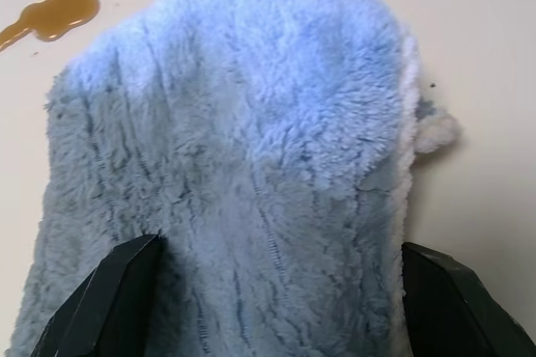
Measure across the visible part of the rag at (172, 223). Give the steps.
Actual size: about 11.2 cm
Endpoints: (43, 202), (400, 261)
Size in the image = sqrt((400 - 43)^2 + (261 - 202)^2) = 362 px
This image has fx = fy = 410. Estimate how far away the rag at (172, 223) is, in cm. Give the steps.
Depth = focal length * actual size / size in the image = 410 * 11.2 / 362 = 12.7 cm
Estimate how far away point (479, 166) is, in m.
0.138
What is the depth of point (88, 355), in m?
0.074
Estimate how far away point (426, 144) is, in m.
0.132
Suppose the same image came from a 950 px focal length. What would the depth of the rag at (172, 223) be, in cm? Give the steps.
Depth = focal length * actual size / size in the image = 950 * 11.2 / 362 = 29.4 cm
